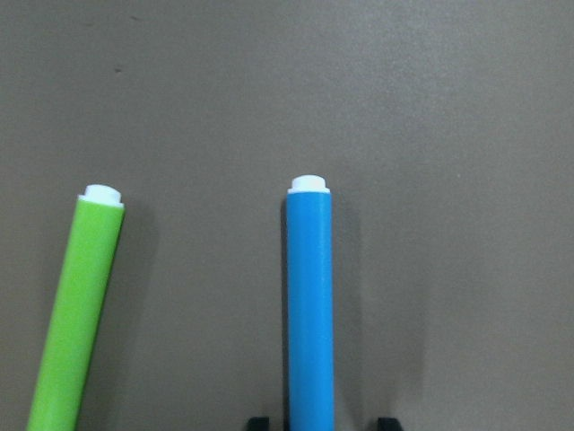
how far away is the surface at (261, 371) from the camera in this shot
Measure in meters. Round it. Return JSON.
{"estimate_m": 0.15}
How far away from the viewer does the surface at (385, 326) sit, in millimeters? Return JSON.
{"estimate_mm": 154}
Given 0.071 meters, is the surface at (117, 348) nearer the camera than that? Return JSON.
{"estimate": false}
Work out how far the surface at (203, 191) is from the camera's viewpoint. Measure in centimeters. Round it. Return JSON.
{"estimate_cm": 16}
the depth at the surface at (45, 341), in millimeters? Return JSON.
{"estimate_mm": 153}
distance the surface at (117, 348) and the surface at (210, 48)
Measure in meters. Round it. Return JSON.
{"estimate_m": 0.12}
